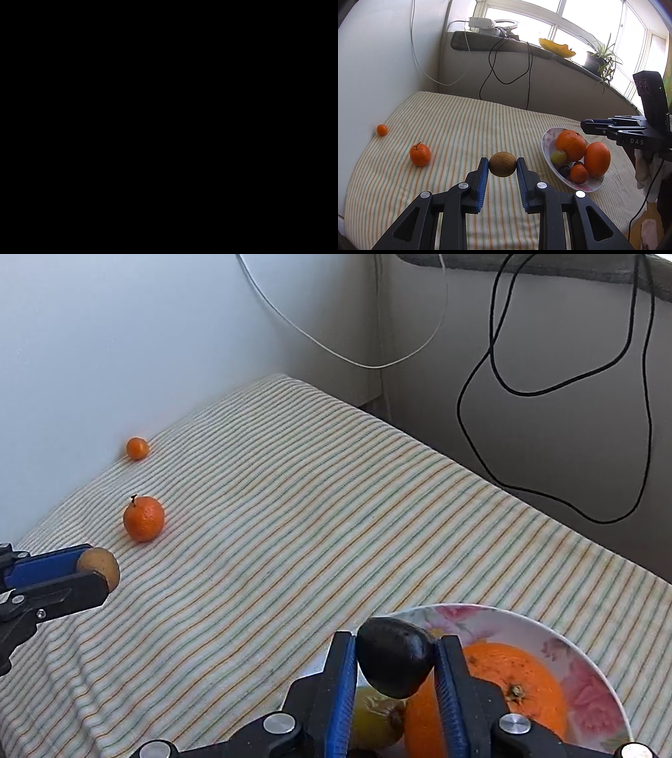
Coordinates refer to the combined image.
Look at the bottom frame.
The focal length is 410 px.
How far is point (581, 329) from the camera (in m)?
0.344
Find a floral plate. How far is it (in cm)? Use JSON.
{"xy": [594, 688], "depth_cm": 18.3}
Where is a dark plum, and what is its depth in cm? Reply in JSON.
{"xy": [393, 655], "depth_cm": 11.5}
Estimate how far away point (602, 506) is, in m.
0.464
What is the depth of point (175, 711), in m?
0.208
